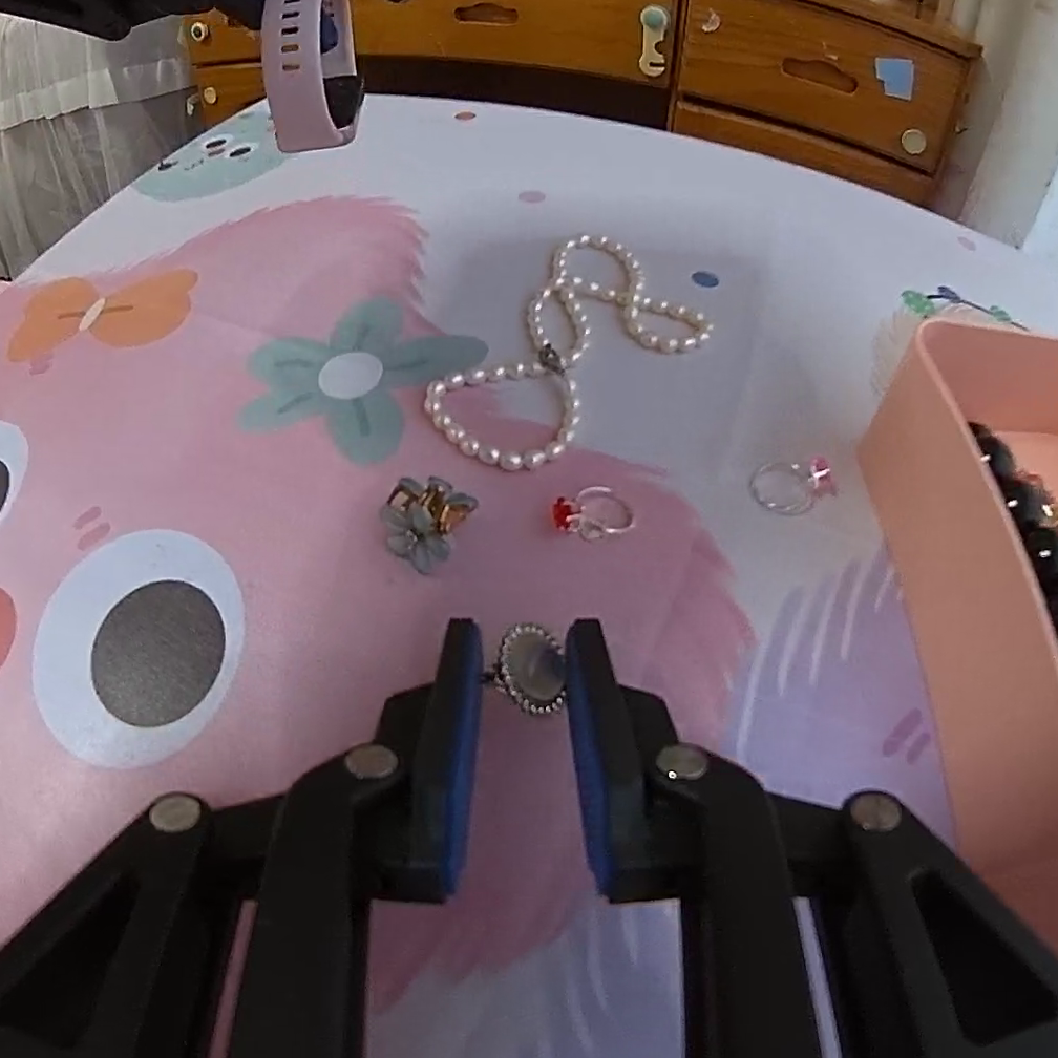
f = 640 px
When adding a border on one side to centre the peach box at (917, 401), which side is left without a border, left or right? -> Left
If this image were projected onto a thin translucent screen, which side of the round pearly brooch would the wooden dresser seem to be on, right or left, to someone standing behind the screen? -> Left
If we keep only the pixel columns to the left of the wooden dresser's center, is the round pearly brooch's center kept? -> Yes
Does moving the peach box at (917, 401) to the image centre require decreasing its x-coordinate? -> Yes
